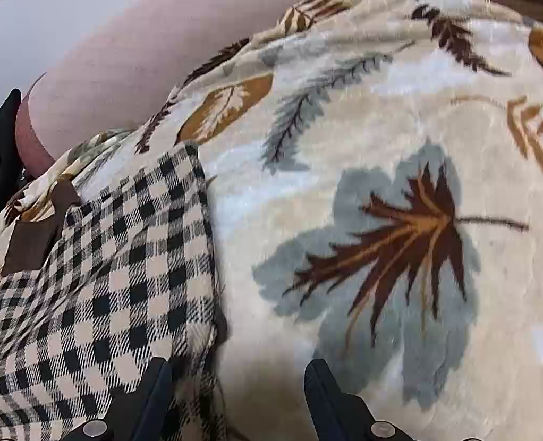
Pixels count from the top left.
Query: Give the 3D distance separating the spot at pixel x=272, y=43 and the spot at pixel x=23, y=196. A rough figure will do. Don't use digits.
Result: Five hundred fourteen millimetres
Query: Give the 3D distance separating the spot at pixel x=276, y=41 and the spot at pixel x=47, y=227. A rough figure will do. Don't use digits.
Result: Four hundred twenty-seven millimetres
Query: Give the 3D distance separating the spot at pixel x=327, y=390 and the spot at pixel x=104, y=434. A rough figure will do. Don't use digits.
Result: Sixty-seven millimetres
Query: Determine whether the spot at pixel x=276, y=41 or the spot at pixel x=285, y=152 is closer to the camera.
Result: The spot at pixel x=285, y=152
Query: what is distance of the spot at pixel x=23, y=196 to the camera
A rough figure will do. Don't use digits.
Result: Four hundred eighty-nine millimetres
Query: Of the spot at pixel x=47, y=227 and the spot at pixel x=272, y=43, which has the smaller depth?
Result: The spot at pixel x=47, y=227
